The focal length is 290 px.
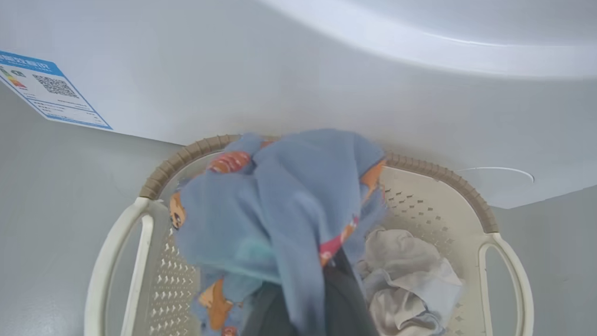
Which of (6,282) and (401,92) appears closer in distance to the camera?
(401,92)

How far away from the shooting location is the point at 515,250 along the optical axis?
0.35m

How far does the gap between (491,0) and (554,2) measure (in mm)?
30

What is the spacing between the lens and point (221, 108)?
0.23 m

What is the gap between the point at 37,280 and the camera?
255mm

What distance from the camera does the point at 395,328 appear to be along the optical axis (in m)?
0.20

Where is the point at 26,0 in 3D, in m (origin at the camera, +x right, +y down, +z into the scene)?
(-0.146, -0.090, 0.155)

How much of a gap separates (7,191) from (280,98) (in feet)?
0.91

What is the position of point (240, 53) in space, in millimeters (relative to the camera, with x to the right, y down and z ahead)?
(-34, -67, 173)

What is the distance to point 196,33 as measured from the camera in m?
0.16

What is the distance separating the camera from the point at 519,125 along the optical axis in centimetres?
19.3

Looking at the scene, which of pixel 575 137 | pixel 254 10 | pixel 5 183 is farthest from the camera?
pixel 5 183

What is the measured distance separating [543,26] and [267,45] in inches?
5.70

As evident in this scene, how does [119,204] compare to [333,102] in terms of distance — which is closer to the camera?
[333,102]

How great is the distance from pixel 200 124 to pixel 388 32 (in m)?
0.18

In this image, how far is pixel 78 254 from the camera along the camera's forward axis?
270 millimetres

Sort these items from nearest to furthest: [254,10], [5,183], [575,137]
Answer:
1. [254,10]
2. [575,137]
3. [5,183]

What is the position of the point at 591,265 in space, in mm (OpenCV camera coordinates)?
(437, 145, 379)

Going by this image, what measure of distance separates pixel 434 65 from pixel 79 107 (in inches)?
11.05

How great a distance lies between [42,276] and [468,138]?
0.39m

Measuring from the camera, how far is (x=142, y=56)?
0.608 feet

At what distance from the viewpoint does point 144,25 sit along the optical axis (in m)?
0.16

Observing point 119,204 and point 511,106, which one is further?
point 119,204
